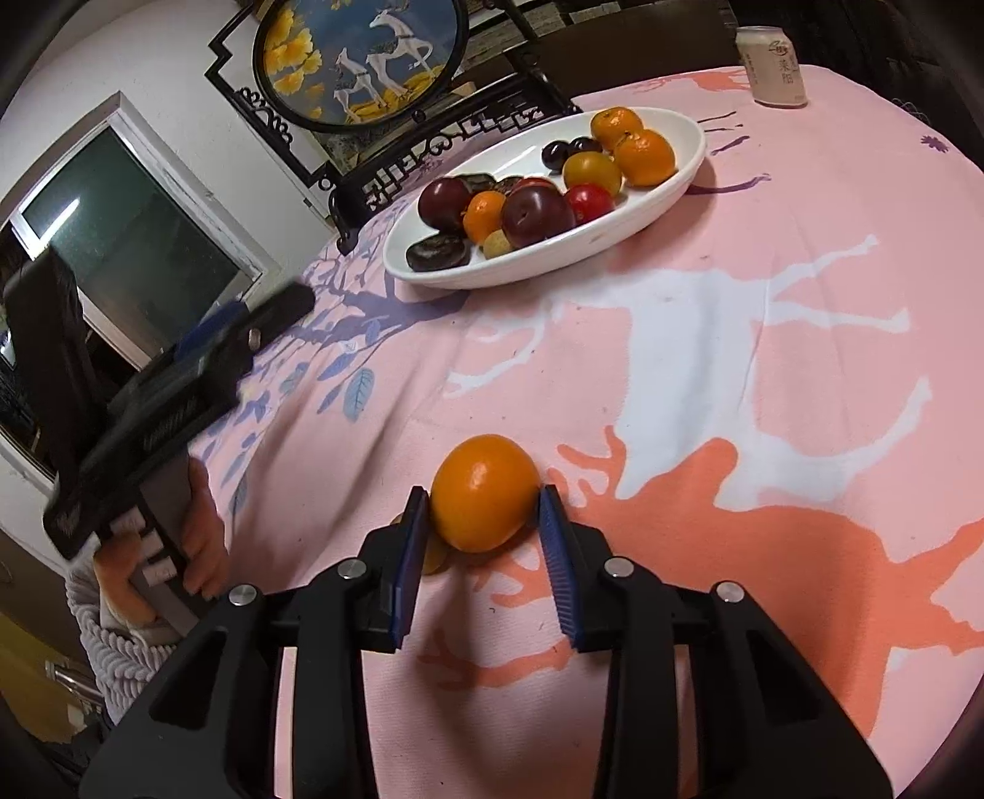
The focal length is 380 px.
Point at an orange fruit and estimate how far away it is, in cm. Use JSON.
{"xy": [486, 484], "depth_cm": 11.4}
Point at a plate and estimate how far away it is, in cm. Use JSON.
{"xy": [514, 157], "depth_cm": 32.1}
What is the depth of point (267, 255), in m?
1.17
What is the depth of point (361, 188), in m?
0.50
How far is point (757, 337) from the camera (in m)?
0.12
